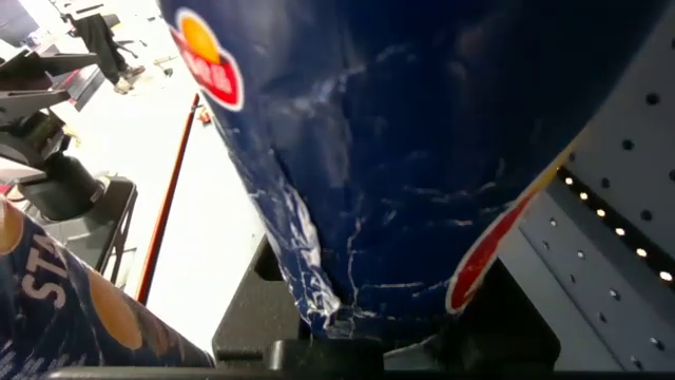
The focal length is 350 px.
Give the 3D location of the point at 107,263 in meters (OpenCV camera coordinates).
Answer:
(-0.324, 0.103, 0.485)

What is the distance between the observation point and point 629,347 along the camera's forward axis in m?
0.183

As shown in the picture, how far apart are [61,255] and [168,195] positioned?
0.243 meters

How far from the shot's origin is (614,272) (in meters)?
0.180

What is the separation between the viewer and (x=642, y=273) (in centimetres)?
17.0

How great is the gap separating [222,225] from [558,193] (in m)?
0.281

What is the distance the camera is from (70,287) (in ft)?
0.461

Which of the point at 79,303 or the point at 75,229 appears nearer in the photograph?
the point at 79,303

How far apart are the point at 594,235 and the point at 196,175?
0.371 metres

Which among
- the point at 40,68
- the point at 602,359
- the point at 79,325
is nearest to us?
the point at 79,325

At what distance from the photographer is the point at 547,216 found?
0.720 ft

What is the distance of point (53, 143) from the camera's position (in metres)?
0.476

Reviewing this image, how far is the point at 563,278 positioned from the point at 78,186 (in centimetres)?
60.7

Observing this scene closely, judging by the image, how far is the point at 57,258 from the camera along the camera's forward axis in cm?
14.4

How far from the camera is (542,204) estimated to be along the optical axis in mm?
223

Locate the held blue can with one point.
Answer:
[423, 158]

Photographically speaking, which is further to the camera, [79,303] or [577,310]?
[577,310]

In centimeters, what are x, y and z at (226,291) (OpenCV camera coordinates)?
(-9.0, 8.4, 28.4)
